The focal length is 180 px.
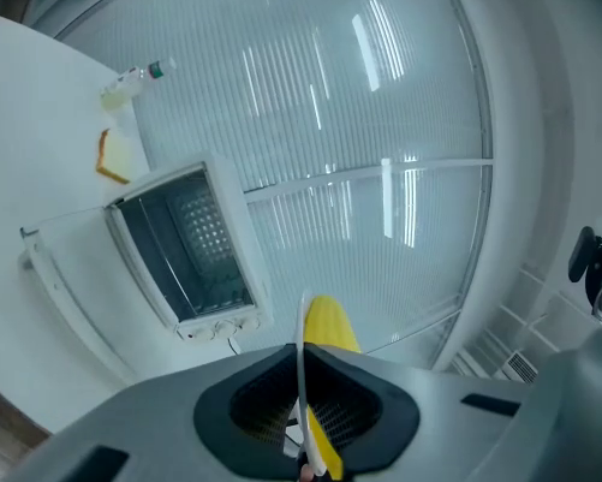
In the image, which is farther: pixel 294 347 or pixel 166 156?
pixel 166 156

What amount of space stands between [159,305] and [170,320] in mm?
49

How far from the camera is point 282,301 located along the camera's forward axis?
776 mm

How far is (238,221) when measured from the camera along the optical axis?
36.9 centimetres

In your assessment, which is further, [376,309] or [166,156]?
[376,309]

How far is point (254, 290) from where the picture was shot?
394 mm

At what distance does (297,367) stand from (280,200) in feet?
1.900

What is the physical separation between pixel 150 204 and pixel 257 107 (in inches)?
16.98

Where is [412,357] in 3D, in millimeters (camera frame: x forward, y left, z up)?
(1255, -984, -989)

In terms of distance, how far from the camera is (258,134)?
0.535 m

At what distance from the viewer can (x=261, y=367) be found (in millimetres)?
70

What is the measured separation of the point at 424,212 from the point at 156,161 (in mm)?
1093

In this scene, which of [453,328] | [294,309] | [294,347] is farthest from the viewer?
[453,328]

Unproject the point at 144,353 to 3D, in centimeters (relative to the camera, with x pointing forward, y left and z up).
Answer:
(27.5, 34.3, -24.3)

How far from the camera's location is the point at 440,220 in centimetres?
79.1

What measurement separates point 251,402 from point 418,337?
1563mm

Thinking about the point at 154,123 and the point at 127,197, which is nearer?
the point at 127,197

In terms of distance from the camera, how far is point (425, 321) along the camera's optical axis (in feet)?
3.530

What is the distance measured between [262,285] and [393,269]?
26.64 inches

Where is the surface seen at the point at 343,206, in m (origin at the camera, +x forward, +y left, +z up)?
(0.675, -0.159, 0.132)

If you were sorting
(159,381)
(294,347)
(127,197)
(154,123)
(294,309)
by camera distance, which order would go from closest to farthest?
(159,381)
(294,347)
(127,197)
(154,123)
(294,309)

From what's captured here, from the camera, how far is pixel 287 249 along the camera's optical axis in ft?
2.285

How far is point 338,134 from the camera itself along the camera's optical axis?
579 mm
